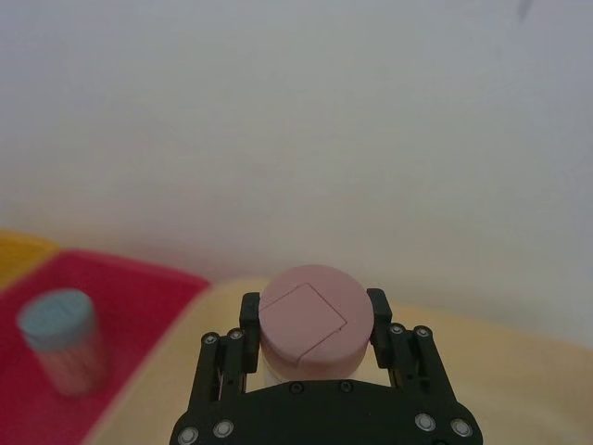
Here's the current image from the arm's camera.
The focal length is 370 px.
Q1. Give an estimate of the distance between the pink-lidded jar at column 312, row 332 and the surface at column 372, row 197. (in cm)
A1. 22.4 cm

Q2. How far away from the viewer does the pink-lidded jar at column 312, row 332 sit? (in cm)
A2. 14.3 cm

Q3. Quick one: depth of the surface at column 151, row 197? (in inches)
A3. 16.6 in

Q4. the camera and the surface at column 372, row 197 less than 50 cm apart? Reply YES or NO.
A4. YES

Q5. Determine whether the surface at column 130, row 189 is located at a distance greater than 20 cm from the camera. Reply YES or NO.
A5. YES

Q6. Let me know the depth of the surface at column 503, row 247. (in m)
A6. 0.334 m

